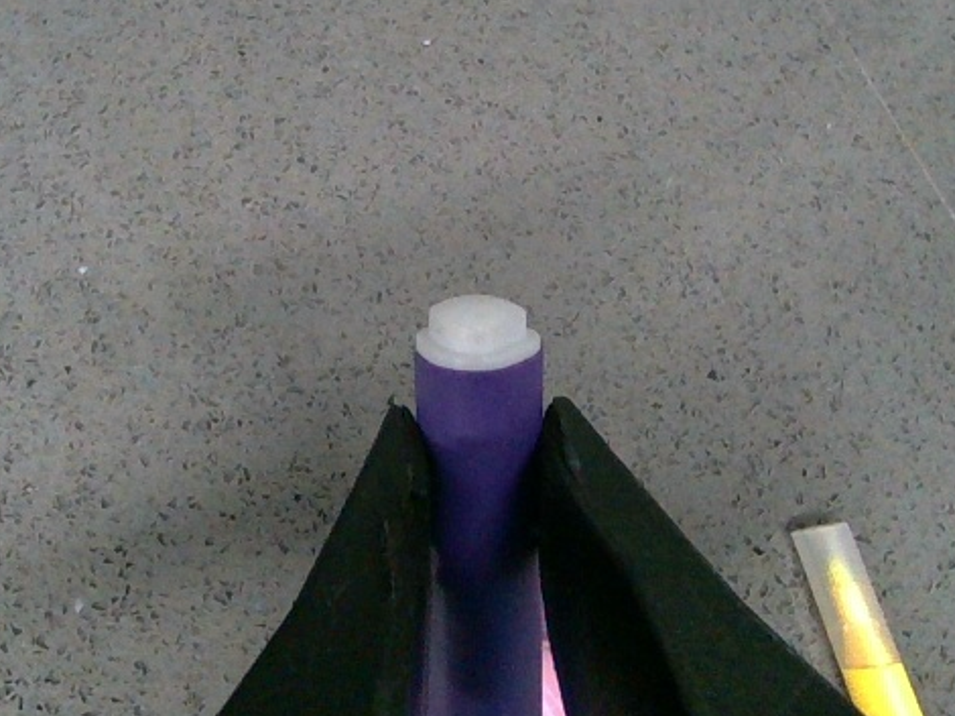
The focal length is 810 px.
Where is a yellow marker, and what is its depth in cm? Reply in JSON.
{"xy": [864, 645], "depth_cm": 21.0}
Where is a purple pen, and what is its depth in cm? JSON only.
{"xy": [480, 391], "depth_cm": 8.7}
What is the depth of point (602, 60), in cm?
29.8
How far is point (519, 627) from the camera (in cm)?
9.4
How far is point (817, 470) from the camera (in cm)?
23.9
